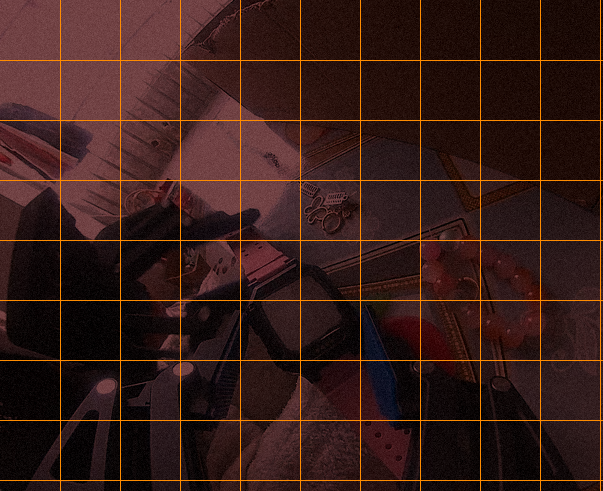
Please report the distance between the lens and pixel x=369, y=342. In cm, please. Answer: 9.6
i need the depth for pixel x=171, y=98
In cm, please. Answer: 194.5
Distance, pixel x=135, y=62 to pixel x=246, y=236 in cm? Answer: 251.6
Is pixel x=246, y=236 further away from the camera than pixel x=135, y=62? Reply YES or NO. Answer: NO.
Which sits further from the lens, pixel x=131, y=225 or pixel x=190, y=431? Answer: pixel x=131, y=225
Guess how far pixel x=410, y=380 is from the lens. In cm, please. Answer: 7.2
